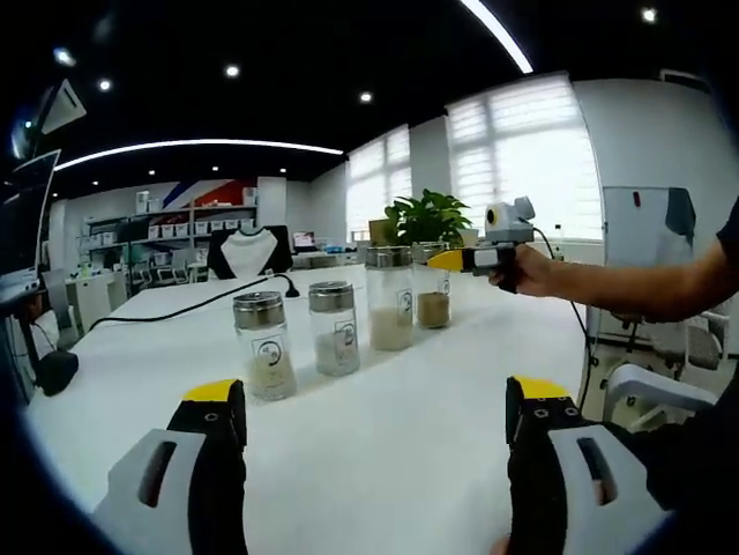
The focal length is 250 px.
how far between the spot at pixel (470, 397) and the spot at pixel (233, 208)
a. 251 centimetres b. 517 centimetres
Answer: b
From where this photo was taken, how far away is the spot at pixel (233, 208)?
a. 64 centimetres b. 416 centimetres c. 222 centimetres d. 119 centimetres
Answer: b
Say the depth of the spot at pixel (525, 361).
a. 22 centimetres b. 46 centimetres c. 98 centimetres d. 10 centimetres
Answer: a
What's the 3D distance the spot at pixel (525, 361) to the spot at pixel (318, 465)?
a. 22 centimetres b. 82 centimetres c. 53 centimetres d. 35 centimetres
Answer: a
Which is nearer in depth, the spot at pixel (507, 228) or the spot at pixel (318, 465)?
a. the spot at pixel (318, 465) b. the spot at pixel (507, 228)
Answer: a
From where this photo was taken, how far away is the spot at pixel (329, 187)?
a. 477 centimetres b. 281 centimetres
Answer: a
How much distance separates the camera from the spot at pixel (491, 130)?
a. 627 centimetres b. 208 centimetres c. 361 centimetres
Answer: b
